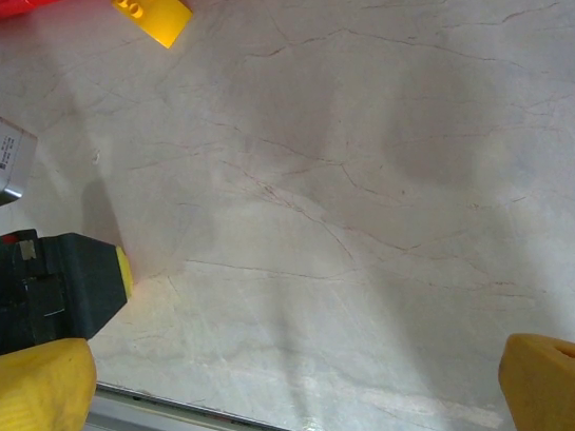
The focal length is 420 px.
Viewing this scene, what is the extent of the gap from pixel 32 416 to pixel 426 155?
21.4 cm

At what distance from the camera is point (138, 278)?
11.57 inches

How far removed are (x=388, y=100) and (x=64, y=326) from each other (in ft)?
0.71

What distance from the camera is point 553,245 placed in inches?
8.26

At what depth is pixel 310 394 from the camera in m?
0.25

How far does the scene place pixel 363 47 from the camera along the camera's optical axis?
0.822 ft

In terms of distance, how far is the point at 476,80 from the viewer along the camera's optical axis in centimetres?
22.7

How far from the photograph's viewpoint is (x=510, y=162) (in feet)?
0.72

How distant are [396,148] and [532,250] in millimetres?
90

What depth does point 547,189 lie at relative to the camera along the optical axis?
0.21 m

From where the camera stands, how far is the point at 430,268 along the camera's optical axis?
0.23 m

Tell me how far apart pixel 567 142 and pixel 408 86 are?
8.8 centimetres

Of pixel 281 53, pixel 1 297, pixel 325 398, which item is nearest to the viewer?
pixel 1 297

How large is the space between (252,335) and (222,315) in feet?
0.08

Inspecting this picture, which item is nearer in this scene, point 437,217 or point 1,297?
point 1,297

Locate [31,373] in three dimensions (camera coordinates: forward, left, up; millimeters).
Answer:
(74, 46, -28)

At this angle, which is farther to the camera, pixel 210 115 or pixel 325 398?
pixel 210 115

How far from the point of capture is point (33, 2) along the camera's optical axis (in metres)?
0.31

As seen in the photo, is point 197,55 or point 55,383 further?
point 197,55

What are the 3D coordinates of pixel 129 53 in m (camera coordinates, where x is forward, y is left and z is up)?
(0.313, 0.121, 0.124)

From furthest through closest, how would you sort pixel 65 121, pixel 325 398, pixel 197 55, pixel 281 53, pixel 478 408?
pixel 65 121
pixel 197 55
pixel 281 53
pixel 325 398
pixel 478 408

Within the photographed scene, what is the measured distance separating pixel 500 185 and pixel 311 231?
108 millimetres

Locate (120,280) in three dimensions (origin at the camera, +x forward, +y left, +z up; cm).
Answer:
(25.1, 10.1, -3.9)
